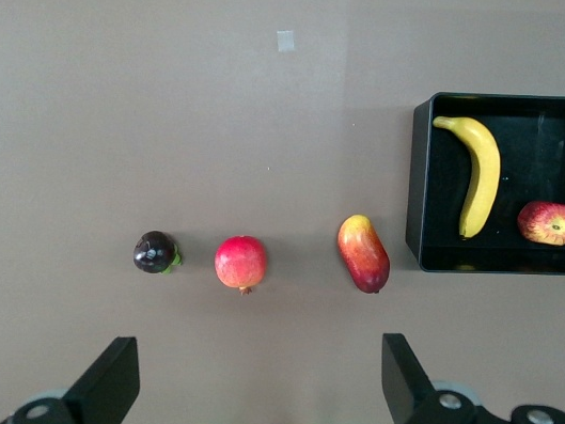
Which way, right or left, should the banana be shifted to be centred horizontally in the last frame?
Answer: Left
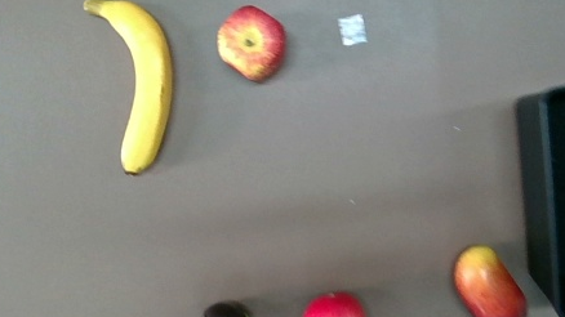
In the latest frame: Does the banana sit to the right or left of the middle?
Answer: Left
